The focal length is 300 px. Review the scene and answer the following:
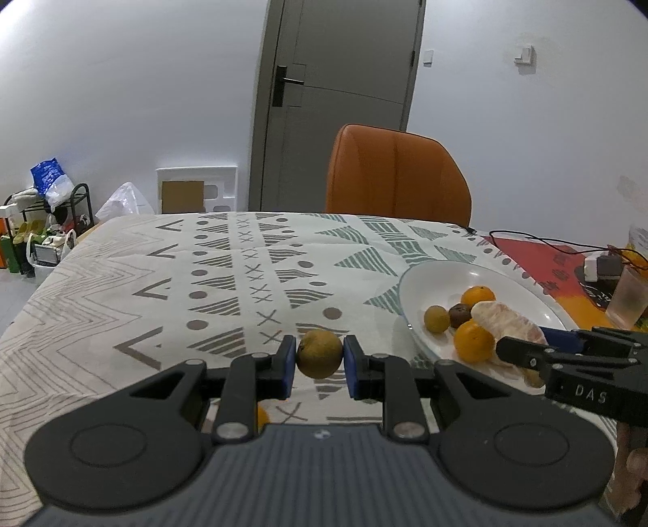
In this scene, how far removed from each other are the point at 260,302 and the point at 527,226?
1.044 m

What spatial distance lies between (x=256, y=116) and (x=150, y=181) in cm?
69.2

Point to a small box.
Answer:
[601, 268]

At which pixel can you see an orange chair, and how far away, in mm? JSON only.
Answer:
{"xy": [399, 178], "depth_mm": 807}

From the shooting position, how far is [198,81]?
1.247m

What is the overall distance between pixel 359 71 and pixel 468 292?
1.587 m

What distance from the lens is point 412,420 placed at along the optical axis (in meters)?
0.063

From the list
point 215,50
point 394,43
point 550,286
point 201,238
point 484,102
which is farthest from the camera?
point 394,43

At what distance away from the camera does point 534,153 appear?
82.6 cm

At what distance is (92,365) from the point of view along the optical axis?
0.180 m

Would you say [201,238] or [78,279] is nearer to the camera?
[78,279]

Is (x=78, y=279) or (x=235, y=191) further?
(x=235, y=191)

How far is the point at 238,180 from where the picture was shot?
1.586 m

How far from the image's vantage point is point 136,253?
335 mm

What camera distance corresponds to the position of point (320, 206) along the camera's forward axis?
70.06 inches

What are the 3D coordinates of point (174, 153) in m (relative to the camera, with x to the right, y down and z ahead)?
(-0.797, -0.634, 1.412)

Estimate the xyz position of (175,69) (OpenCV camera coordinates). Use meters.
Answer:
(-0.759, -1.044, 1.174)

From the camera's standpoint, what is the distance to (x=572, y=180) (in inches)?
27.08

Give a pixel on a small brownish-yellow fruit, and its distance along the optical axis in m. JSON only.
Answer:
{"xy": [319, 354], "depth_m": 0.127}

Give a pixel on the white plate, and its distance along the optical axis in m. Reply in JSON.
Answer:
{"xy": [429, 280], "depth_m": 0.317}

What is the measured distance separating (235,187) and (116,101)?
884mm

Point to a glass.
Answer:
[627,300]
